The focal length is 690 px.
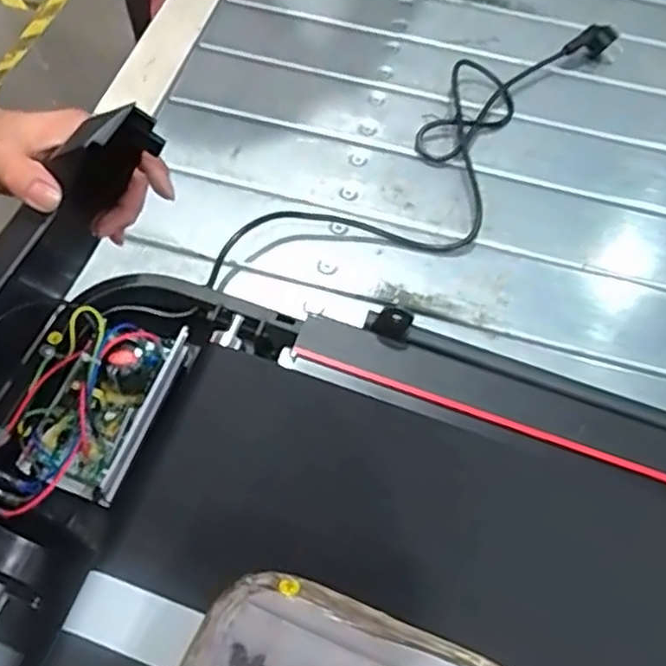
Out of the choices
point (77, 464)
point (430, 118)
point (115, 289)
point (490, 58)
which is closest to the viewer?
point (77, 464)

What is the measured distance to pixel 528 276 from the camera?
0.70 meters

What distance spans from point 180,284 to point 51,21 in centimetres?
193.8

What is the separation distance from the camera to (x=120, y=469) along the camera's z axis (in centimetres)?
48.3

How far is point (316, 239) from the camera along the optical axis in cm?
67.5

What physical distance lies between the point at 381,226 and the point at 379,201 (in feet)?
0.11

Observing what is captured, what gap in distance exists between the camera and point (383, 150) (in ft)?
2.52

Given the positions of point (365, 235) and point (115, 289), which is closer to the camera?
point (115, 289)

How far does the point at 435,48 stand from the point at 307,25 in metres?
0.17

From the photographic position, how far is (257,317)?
55.0 cm

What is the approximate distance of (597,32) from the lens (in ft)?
2.92

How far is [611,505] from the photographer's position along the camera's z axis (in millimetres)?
520

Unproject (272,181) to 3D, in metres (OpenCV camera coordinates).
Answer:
(-0.063, -0.159, 0.710)

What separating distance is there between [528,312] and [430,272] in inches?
3.89

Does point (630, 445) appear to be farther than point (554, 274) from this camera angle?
No

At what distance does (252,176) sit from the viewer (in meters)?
0.71

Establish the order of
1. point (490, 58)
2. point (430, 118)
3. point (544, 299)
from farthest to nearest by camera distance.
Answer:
point (490, 58)
point (430, 118)
point (544, 299)

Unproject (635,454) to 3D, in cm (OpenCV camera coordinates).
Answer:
(21.6, 8.6, 51.8)

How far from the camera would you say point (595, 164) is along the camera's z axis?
2.661ft

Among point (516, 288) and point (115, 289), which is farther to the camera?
point (516, 288)

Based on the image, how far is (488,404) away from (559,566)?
0.459ft

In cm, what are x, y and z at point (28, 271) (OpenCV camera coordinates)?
(-22.4, -4.5, 49.2)

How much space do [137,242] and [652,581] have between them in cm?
51.1
